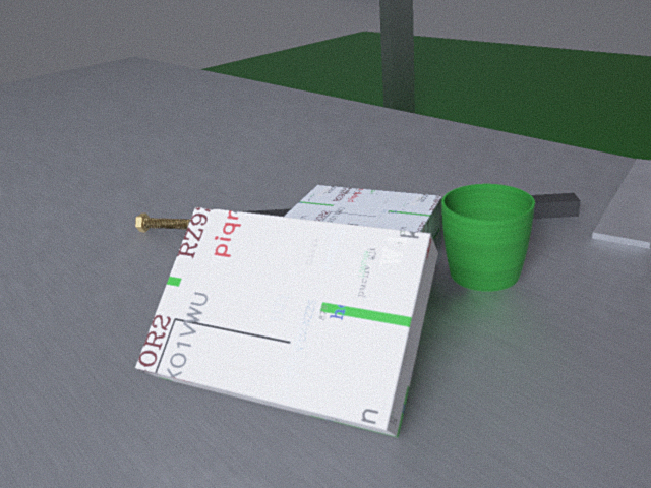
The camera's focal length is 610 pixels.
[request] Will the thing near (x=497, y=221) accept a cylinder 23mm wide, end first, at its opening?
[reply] yes
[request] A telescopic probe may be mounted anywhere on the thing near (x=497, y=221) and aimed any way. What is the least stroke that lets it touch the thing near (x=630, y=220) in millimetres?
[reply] ~62mm
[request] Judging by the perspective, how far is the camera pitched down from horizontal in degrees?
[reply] ~28 degrees
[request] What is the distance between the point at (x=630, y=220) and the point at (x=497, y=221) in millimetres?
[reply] ~137mm
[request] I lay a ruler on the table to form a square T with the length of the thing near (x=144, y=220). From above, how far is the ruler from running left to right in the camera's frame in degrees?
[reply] ~74 degrees
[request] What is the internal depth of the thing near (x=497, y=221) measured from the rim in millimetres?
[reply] ~39mm
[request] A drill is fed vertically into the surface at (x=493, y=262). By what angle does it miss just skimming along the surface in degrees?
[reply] ~7 degrees
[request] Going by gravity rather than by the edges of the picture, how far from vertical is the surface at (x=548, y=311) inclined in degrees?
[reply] ~90 degrees
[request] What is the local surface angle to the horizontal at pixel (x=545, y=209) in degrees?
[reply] ~90 degrees
